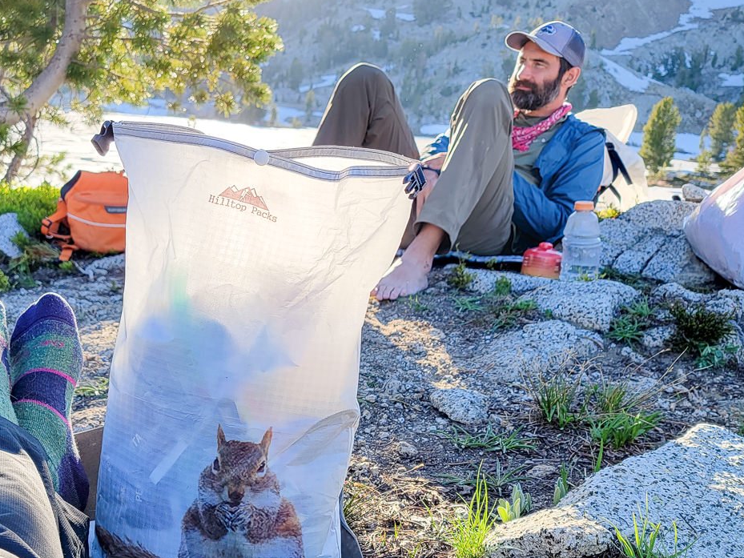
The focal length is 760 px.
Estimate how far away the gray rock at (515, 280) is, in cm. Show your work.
Opposite edges: (469, 273), (559, 281)
Actual span: about 36.3 cm
Span in pixels = sqrt((559 - 469)^2 + (281 - 273)^2) = 90 px
Depth = focal length * actual span / span in pixels = 760 * 36.3 / 90 = 306.5 cm
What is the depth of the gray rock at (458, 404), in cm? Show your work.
Opposite edges: (429, 399), (488, 411)
Actual span: about 16.5 cm
Span in pixels = sqrt((488 - 429)^2 + (411 - 399)^2) = 60 px
Depth = focal length * actual span / span in pixels = 760 * 16.5 / 60 = 209.0 cm
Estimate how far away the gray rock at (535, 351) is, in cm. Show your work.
Opposite edges: (482, 368), (599, 335)
Actual span: about 38.2 cm
Span in pixels = sqrt((599 - 482)^2 + (368 - 335)^2) = 122 px
Depth = focal length * actual span / span in pixels = 760 * 38.2 / 122 = 238.0 cm
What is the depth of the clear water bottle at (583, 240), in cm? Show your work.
Opposite edges: (583, 200), (580, 278)
Actual span: about 33.9 cm
Span in pixels = sqrt((583 - 580)^2 + (278 - 200)^2) = 78 px
Depth = focal length * actual span / span in pixels = 760 * 33.9 / 78 = 330.3 cm
